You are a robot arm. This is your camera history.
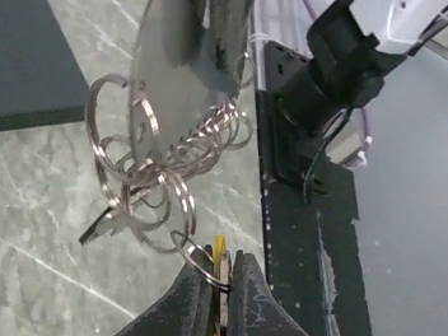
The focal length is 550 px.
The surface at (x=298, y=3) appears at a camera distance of 76 cm.
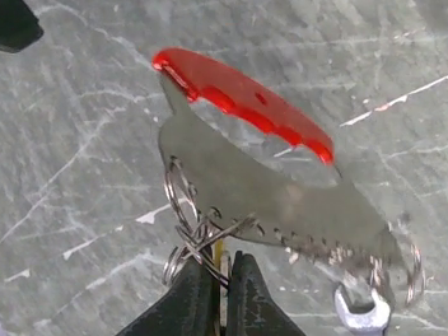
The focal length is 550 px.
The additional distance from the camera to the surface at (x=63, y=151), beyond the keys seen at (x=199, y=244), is 38 cm.
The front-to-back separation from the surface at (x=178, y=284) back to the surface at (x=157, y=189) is 37 cm.
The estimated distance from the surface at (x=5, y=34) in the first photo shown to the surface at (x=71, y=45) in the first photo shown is 7 cm.
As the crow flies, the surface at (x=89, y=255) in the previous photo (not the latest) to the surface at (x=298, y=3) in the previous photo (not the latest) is 50 cm.
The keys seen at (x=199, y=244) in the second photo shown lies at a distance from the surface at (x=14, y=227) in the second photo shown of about 50 cm.
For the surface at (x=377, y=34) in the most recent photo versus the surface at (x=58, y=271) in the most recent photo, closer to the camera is the surface at (x=377, y=34) in the most recent photo.
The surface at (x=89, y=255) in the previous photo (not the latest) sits 41 cm from the camera.
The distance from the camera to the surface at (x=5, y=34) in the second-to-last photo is 44 cm.
